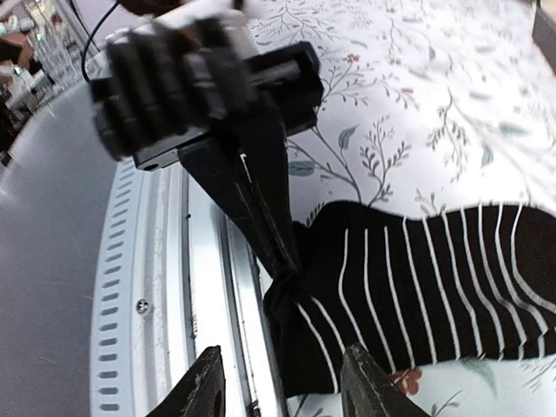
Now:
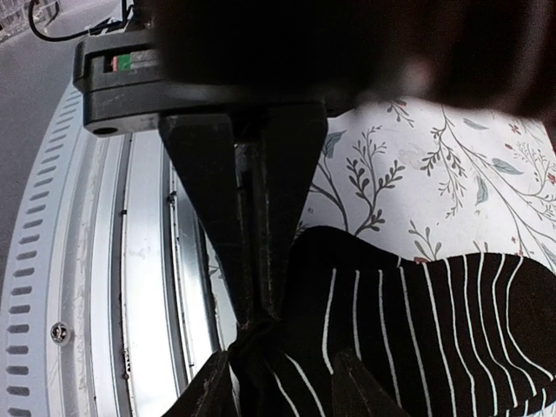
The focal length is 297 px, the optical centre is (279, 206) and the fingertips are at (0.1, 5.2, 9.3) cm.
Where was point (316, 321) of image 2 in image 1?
[333, 269]
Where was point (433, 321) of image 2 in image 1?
[433, 264]
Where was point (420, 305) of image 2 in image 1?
[421, 252]
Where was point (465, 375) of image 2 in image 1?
[465, 309]
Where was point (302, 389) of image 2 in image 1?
[323, 321]
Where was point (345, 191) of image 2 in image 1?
[358, 173]
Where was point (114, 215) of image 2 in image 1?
[181, 218]
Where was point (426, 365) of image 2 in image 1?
[427, 299]
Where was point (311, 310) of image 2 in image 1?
[329, 262]
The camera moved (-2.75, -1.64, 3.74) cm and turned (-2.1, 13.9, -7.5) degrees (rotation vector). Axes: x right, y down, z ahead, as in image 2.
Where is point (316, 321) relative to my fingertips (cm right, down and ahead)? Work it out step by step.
Match in image 1: (333, 269)
Lens distortion: small
With the camera's turn undone = (333, 269) rotated by (2.1, -13.9, 7.5) degrees = (253, 259)
Parallax in x = 253 − 316 = -63 px
Pixels from centre = 253 − 279 = -26 px
Depth = (focal length × move right − pixels from centre × move ahead) / parallax = (297 × (-2.75) − (-26) × 3.74) / (-63) = (-816.75 − (-97.24)) / (-63) = -719.51 / (-63) = 11.4 cm
Right of the camera ≈ 1.5 cm
Down from the camera ≈ 4.7 cm
Offset = (right, down, depth) − fingertips = (1.5, 4.7, 11.4) − (0.1, 5.2, 9.3) = (1.4, -0.5, 2.1) cm
Would closing now pinch that exact spot? no
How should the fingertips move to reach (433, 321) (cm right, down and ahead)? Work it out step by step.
Match in image 1: (433, 264)
Lens distortion: noticeable, but triangulation still works here
With the camera's turn undone = (433, 264) rotated by (2.1, -13.9, 7.5) degrees = (343, 262)
Parallax in x = 343 − 433 = -90 px
Pixels from centre = 343 − 279 = 64 px
Depth = (focal length × move right − pixels from centre × move ahead) / parallax = (297 × (-2.75) − 64 × 3.74) / (-90) = (-816.75 − 239.36) / (-90) = -1056.11 / (-90) = 11.7 cm
Right of the camera ≈ 7.1 cm
Down from the camera ≈ 5.3 cm
Offset = (right, down, depth) − fingertips = (7.1, 5.3, 11.7) − (0.1, 5.2, 9.3) = (7.0, 0.1, 2.4) cm
Would closing now pinch that exact spot? no
